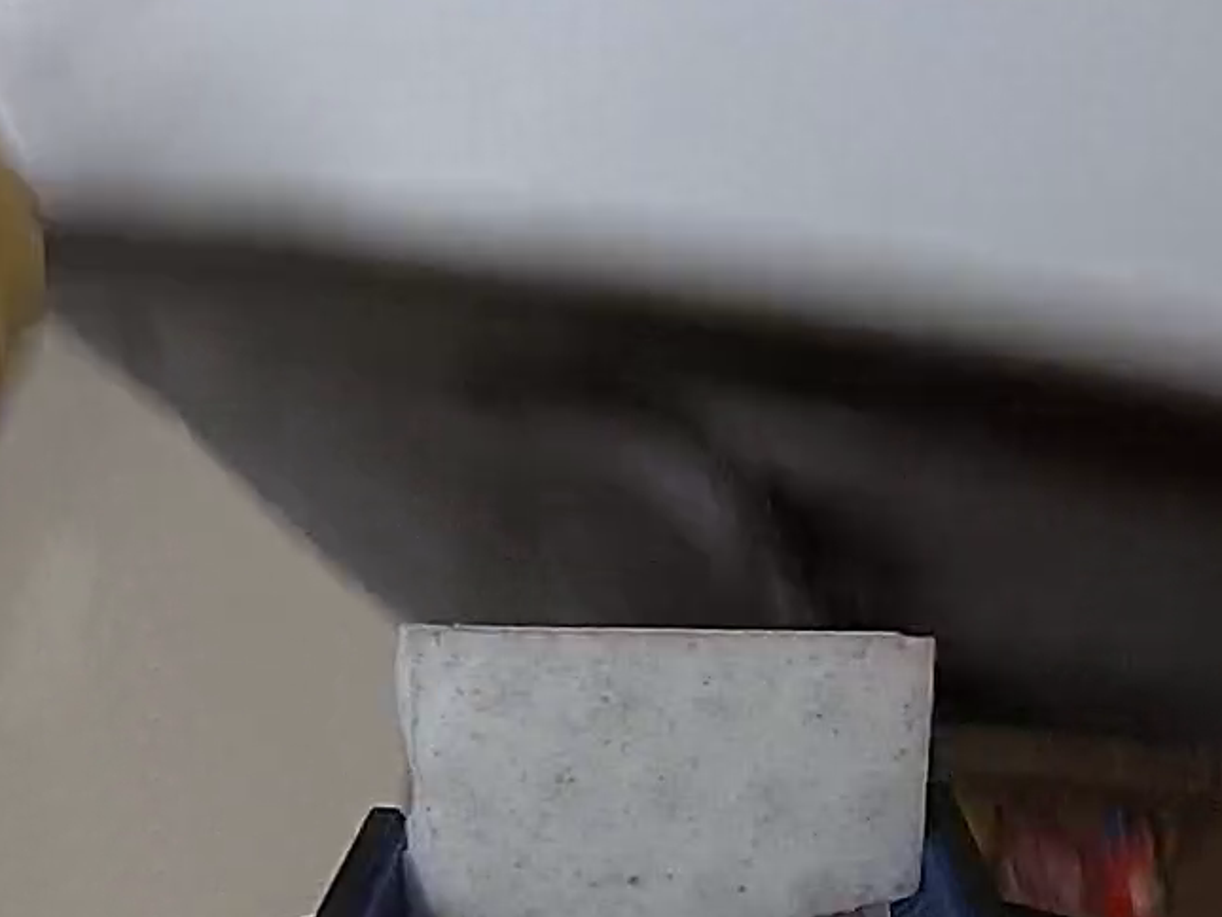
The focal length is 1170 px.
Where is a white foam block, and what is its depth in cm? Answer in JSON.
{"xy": [624, 806], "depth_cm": 10.6}
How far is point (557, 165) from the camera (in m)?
0.19
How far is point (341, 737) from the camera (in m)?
1.01
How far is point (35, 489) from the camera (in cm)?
124.1
